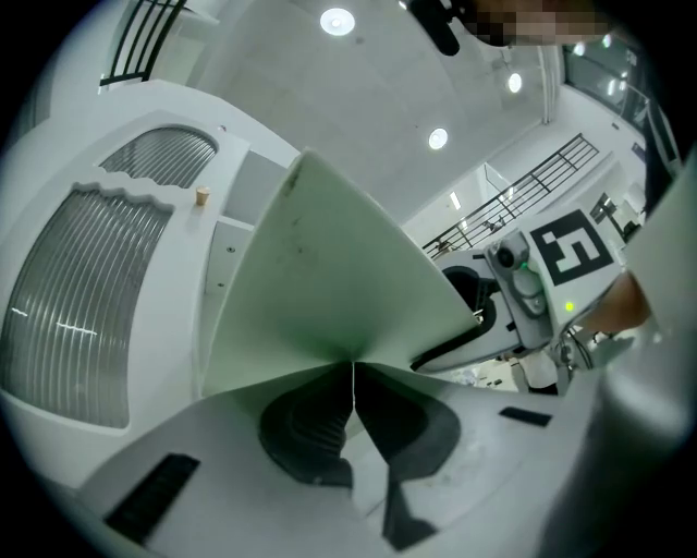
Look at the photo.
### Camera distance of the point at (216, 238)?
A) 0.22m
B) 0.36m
A)

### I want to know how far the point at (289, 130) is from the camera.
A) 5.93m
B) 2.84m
B)

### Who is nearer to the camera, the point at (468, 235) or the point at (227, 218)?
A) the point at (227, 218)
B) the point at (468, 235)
A)

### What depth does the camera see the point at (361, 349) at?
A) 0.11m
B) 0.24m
A)

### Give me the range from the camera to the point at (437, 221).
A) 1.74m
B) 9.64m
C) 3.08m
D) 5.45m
D)

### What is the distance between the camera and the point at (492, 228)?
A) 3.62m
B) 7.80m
A)

